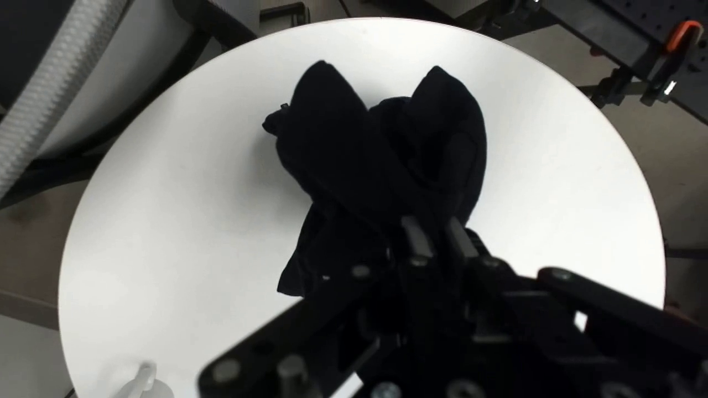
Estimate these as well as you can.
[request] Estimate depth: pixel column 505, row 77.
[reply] 536 millimetres.
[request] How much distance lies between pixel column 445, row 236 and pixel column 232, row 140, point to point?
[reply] 437 millimetres.
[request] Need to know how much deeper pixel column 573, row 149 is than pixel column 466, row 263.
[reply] 429 millimetres.
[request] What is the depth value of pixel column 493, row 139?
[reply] 552 millimetres.
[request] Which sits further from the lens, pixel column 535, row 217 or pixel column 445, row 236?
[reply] Pixel column 535, row 217.
